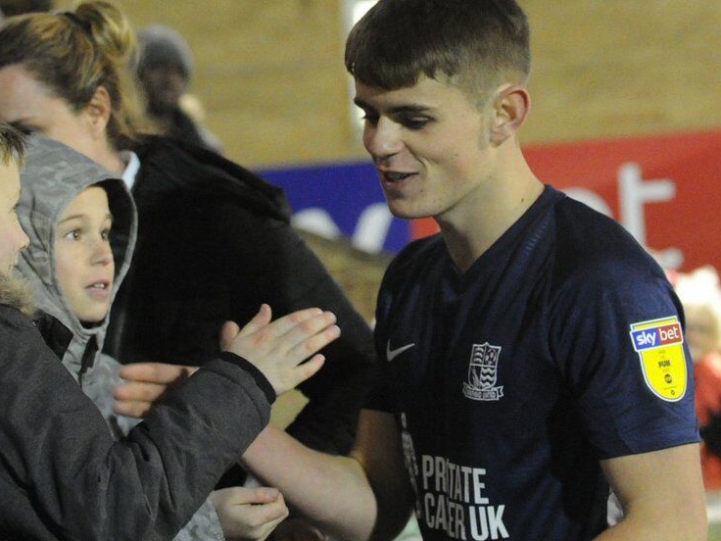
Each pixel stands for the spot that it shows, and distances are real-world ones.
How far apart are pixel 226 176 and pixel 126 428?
2.61 feet

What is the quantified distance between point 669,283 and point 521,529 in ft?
1.65

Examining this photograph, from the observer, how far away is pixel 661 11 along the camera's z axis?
62.8 ft

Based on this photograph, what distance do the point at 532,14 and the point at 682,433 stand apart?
17.1 metres

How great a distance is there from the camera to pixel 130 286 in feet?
11.6

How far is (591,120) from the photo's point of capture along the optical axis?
19.3 meters

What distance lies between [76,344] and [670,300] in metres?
1.11

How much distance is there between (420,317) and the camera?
2933mm

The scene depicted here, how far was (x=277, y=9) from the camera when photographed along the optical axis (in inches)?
787

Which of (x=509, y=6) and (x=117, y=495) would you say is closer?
(x=117, y=495)

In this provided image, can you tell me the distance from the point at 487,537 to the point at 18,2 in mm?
18522

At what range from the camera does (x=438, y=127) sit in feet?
9.18

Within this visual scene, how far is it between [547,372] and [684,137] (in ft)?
52.5

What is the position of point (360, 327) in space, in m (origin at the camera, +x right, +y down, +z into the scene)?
(0.00, 0.14, 3.64)

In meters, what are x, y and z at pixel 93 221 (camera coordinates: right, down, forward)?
(-0.54, -0.10, 3.03)

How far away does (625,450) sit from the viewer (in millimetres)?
2500

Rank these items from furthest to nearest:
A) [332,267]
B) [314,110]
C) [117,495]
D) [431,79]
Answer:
[314,110] → [332,267] → [431,79] → [117,495]

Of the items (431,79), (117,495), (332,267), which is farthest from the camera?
(332,267)

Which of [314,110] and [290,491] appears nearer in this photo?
[290,491]

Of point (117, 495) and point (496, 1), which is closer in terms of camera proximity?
point (117, 495)

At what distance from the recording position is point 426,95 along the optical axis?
2.80 meters

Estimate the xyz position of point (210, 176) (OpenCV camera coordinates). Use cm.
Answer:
(-36, -22, 360)

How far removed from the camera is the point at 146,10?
66.3 ft
